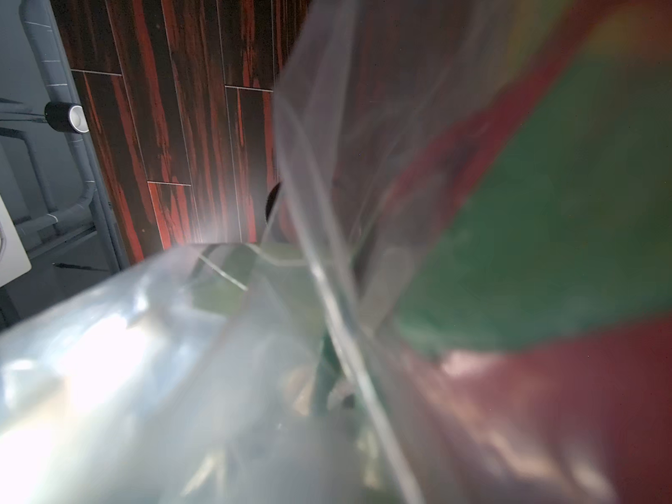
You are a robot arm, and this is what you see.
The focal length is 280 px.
From the look of it, the point at (254, 196) is 0.785 m from the camera.
The range offset of the point at (134, 229) beyond the point at (83, 71) is 0.170 m.
The front-to-back separation from the point at (212, 416) back to the point at (116, 112) is 0.582 m.
For the point at (543, 439) versus the point at (211, 199), the deeper object is the point at (211, 199).
